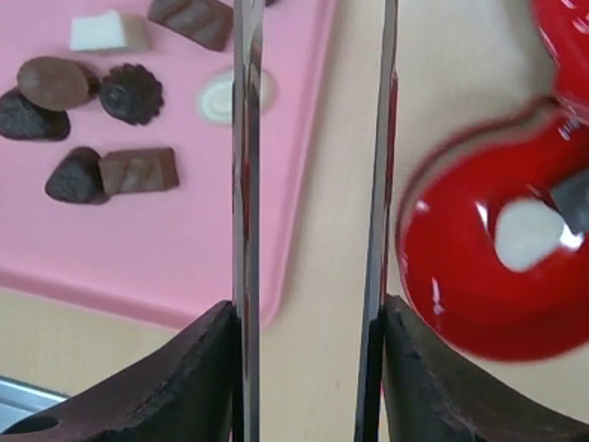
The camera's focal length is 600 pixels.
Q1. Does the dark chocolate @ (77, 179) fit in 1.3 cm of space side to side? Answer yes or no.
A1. No.

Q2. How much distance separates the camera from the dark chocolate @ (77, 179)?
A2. Estimated at 28.6 cm.

